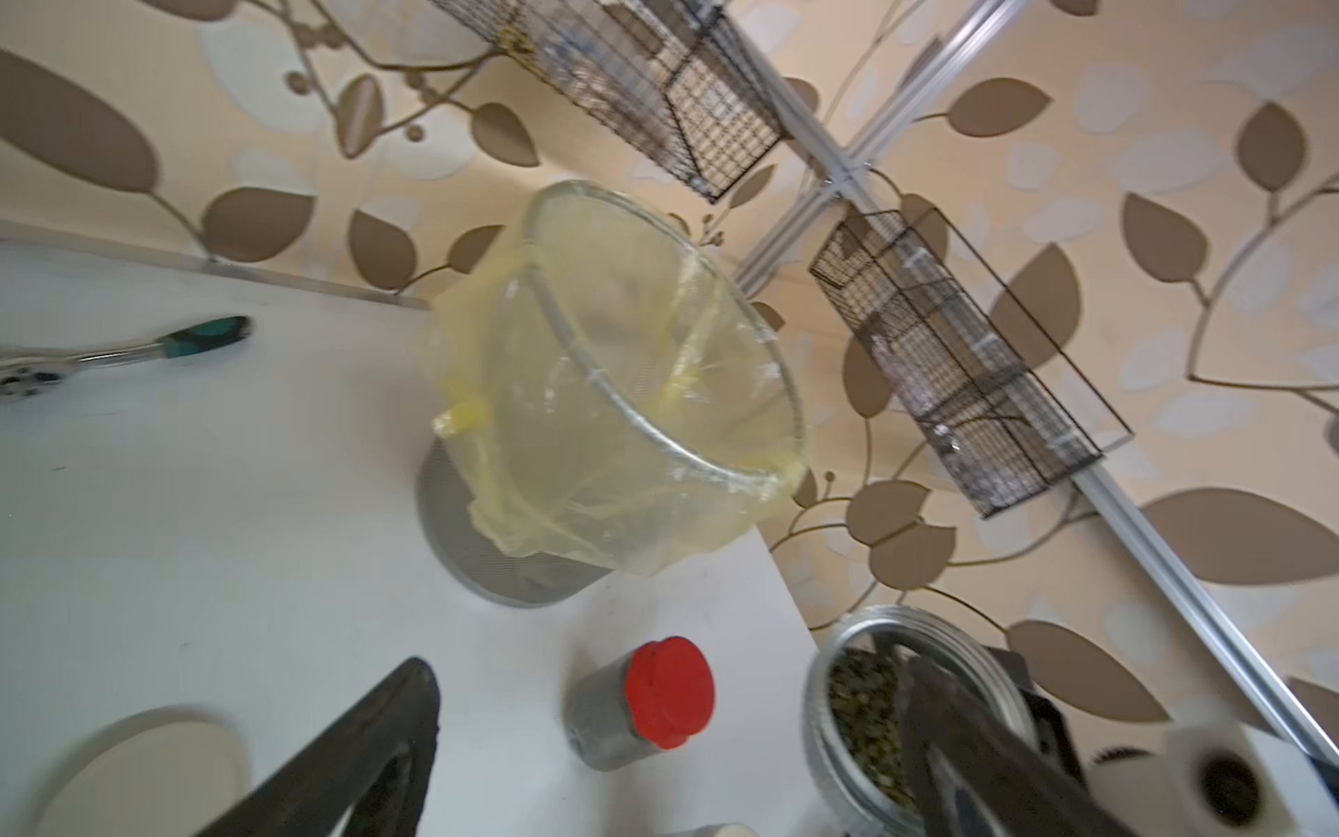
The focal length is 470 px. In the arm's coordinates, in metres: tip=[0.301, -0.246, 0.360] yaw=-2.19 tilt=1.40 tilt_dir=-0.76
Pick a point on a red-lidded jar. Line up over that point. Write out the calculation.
Red-lidded jar: pixel (641, 704)
Going straight down, the gripper lands: below the picture
Error right in the picture ≈ 0.157 m
Error up in the picture ≈ 0.100 m
Picture right, in the arm's axes = (cos(yaw), sin(yaw)) = (cos(-2.19), sin(-2.19)) = (-0.580, -0.814)
Picture up, in the arm's axes = (-sin(yaw), cos(yaw)) = (0.814, -0.580)
Move = error right × picture right + error up × picture up = 0.157 × (-0.580, -0.814) + 0.100 × (0.814, -0.580) = (-0.010, -0.186) m
New position = tip + move = (0.301, -0.246) + (-0.010, -0.186) = (0.291, -0.432) m
Distance to move = √((-0.010)² + (-0.186)²) = 0.186 m
Lined up before moving (within 0.02 m)? 0.186 ≥ 0.02, so no
